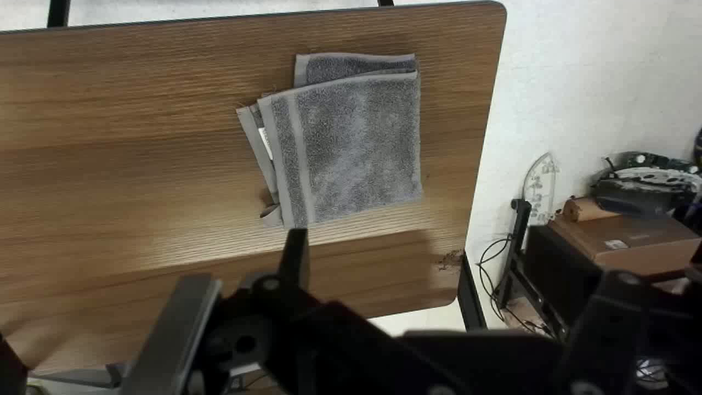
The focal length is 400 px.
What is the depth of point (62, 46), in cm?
36.0
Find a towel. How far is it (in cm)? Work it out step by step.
Location: (337, 133)
Edge pixels: (254, 152), (418, 114)
Size in pixels = √((418 - 254)² + (152 - 114)²) = 168 px
Real size ≈ 18.8 cm
Distance = focal length · real size / size in pixels = 400 · 18.8 / 168 = 44.8 cm
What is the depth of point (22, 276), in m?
0.482
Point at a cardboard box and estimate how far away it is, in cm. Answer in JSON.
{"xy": [647, 246], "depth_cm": 116.9}
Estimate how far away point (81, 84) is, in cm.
37.9
